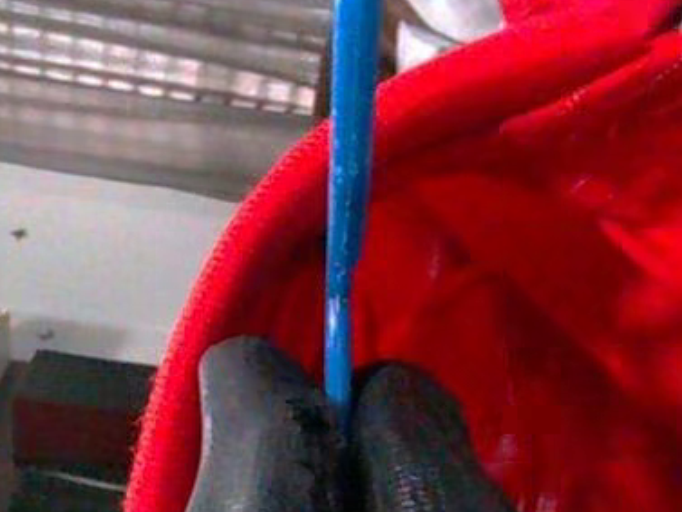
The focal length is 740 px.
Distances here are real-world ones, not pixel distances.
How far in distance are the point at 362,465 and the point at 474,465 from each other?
0.038 feet

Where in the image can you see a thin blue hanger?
[348, 136]

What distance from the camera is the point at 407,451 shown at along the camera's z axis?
2.79 inches

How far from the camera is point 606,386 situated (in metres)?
0.162

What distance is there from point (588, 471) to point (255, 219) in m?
0.105

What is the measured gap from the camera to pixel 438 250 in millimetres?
148

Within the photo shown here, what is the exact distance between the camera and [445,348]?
155mm

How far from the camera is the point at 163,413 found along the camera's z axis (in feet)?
0.326

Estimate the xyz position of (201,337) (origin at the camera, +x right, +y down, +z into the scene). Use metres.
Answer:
(-0.019, 0.011, 0.099)

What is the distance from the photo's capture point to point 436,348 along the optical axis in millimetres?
154

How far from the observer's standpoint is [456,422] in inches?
3.02

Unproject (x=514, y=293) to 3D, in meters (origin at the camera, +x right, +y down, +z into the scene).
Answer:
(0.036, 0.008, 0.159)

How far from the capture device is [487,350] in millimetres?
158

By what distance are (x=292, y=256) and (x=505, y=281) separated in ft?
0.220

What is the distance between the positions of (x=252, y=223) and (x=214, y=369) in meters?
0.024
